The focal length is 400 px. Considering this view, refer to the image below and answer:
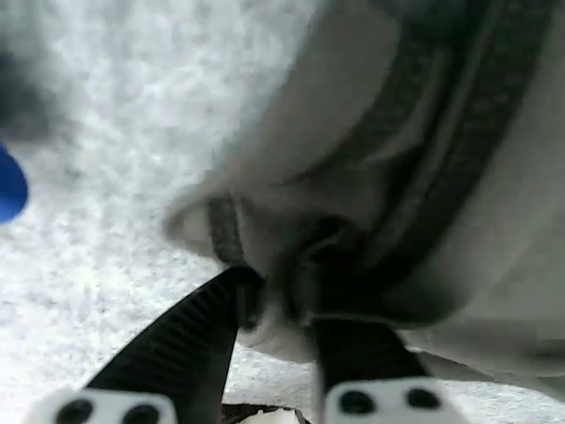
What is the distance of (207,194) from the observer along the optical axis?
10.4cm

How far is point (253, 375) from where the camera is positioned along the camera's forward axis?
194mm

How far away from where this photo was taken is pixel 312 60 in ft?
0.251

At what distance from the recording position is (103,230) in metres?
0.115

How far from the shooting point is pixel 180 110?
0.085m

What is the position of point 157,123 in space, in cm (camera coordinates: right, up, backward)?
(-2.4, 1.8, -8.7)

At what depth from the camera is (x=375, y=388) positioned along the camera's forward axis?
0.076m

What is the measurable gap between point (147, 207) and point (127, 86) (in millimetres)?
38

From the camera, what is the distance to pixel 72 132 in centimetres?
8.8

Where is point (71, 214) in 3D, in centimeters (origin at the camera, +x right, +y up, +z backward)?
(-5.4, -0.2, -10.9)

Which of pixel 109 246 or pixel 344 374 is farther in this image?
pixel 109 246

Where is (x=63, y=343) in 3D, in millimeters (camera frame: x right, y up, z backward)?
(-90, -59, -175)

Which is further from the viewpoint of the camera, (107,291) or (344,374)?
(107,291)

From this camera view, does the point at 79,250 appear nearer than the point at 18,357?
Yes

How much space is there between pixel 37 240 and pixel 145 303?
0.154ft

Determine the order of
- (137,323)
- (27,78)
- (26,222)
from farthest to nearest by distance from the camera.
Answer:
(137,323) > (26,222) > (27,78)

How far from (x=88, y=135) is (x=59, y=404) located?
0.177ft

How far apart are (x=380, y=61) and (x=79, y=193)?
0.257 ft

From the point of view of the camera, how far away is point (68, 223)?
11.2 cm

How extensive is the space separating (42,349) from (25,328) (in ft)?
0.075

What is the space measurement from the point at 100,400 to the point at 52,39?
2.58 inches

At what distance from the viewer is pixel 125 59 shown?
75 millimetres

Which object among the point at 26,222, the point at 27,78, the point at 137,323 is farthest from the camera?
the point at 137,323
